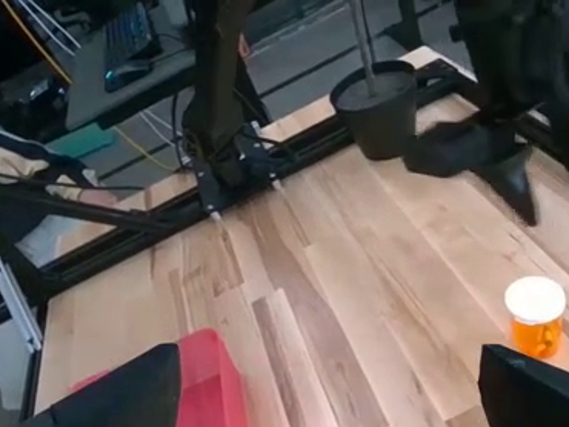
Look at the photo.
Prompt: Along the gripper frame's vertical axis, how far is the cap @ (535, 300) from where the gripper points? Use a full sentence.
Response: In the tool frame, the vertical correction needed to align with the cap @ (535, 300) is 0.10 meters down.

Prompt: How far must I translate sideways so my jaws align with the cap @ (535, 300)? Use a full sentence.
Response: Compared with the fingertips, the cap @ (535, 300) sits off to the side by 0.19 meters to the right.

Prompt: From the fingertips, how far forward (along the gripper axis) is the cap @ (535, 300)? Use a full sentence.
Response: Projected onto the approach axis, the distance from the fingertips to the cap @ (535, 300) comes to 0.28 meters.

